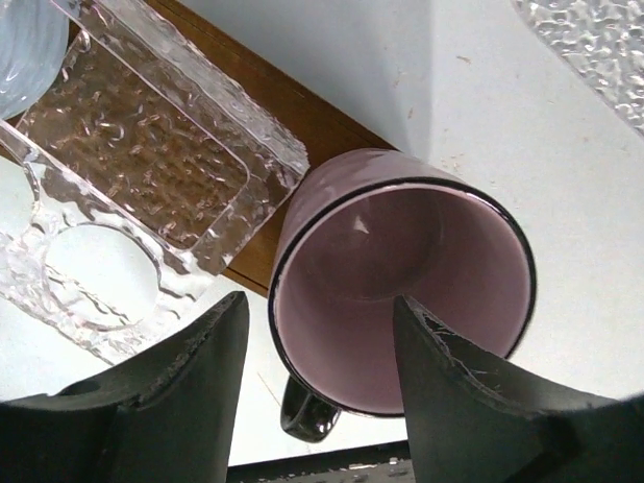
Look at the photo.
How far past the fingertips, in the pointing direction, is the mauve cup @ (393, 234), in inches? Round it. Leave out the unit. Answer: 3
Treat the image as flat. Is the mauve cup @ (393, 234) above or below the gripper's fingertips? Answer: above
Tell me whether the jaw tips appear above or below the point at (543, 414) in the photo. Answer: above
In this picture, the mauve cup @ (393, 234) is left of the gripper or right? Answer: right
